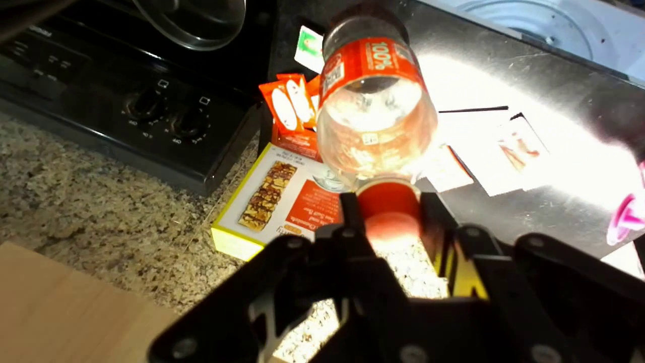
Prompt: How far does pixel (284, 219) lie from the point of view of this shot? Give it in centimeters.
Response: Somewhere near 43.1 cm.

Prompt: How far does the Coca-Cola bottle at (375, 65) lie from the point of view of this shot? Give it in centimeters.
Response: Somewhere near 18.2 cm.

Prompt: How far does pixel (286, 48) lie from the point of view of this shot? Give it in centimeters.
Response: Somewhere near 40.3 cm.

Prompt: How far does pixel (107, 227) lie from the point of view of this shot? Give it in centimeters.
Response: Somewhere near 53.5 cm.

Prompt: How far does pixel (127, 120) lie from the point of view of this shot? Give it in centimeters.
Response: Somewhere near 54.7 cm.

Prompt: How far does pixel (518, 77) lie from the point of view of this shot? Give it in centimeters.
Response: Somewhere near 34.8 cm.

